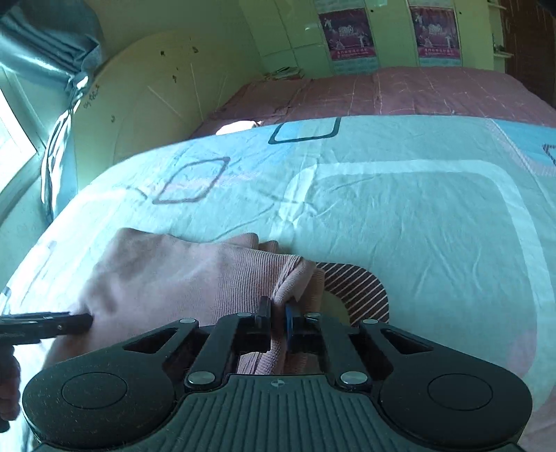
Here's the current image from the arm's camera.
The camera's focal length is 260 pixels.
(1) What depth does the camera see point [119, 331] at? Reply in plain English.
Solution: I'd estimate 0.163 m.
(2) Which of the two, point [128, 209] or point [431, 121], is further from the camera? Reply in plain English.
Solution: That would be point [128, 209].
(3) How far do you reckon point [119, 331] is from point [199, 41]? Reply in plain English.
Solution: Close to 1.627 m.
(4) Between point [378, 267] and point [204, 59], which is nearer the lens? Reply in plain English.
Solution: Point [378, 267], it seems.
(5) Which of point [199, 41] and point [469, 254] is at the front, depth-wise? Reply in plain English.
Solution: It looks like point [469, 254] is nearer.
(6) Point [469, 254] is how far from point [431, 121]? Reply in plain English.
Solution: It comes to 0.221 m.
